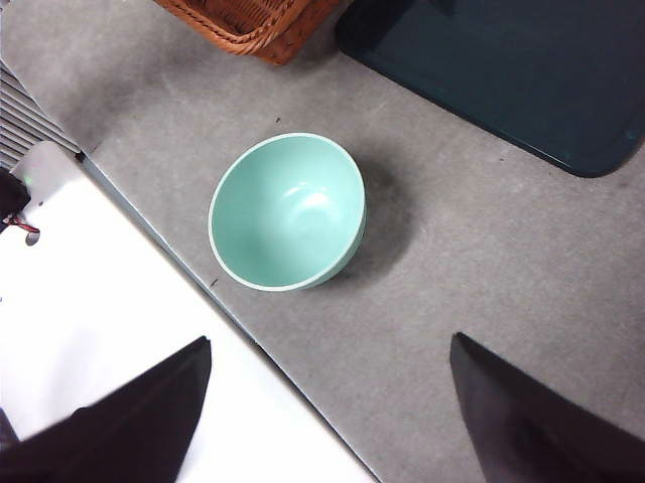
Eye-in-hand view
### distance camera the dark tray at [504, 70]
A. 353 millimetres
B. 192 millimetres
A

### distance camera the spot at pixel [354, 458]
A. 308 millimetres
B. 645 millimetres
A

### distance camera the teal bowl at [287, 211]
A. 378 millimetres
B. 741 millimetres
A

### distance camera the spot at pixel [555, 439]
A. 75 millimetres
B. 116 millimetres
A

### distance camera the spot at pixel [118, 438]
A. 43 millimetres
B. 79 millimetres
B

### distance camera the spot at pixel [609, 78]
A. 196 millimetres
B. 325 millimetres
B

